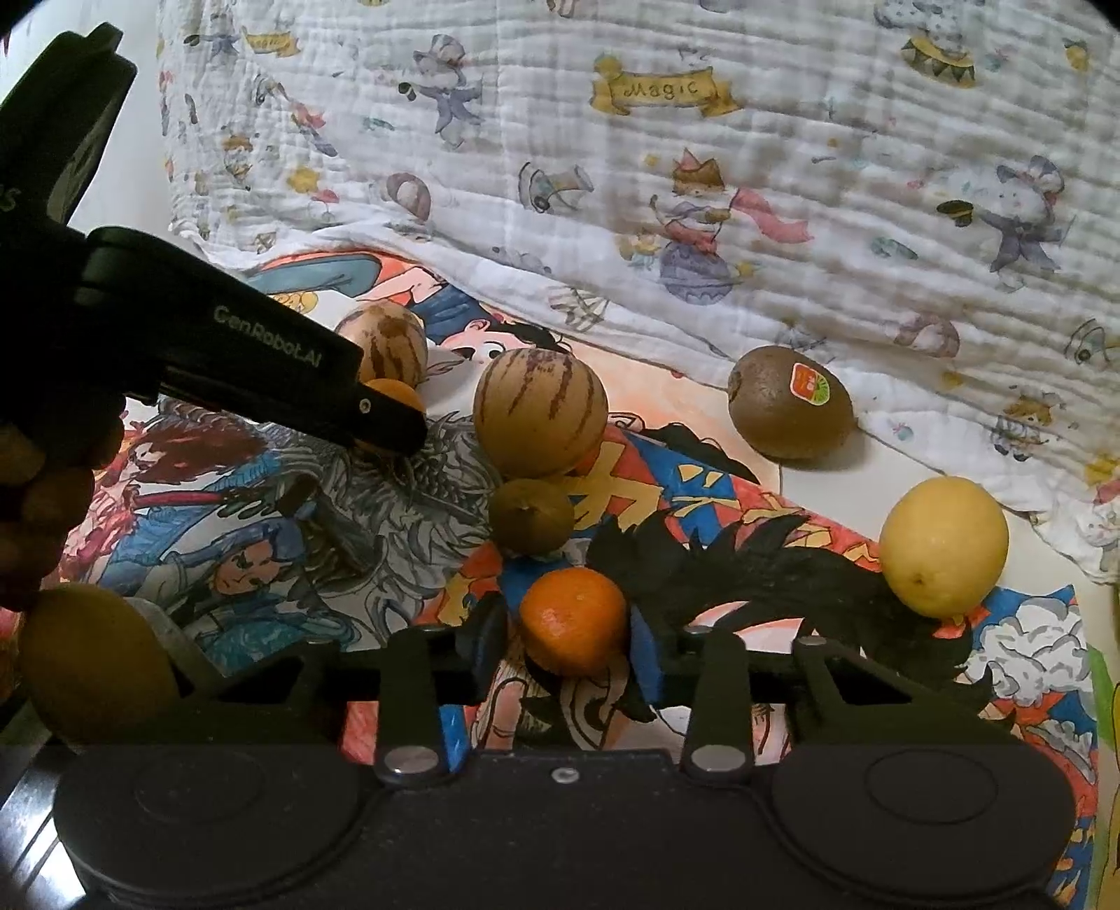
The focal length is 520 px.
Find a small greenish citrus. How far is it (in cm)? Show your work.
Pixel: (532, 516)
Endpoints: (489, 518), (574, 518)
Apparent size = 574 - 489 = 85 px
True size: about 2.9 cm
Distance = focal length * true size / apparent size = 520 * 2.9 / 85 = 17.7 cm
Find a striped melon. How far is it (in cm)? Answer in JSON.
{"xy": [539, 413], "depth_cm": 18.6}
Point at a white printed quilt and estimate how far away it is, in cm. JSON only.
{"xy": [700, 175], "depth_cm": 21.4}
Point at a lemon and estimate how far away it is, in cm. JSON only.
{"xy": [941, 546], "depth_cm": 15.3}
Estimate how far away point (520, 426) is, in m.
0.186
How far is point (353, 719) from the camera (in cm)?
13.6
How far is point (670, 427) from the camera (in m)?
0.248
